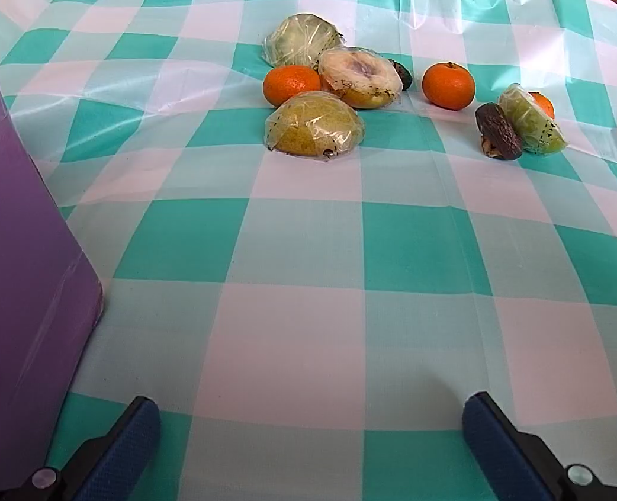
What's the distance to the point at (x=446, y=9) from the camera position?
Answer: 302 mm.
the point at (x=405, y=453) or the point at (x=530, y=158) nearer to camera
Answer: The point at (x=405, y=453).
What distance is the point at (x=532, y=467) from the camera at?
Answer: 61 mm.
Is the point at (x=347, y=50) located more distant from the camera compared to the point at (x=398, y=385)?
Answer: Yes.
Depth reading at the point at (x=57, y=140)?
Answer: 227 mm.
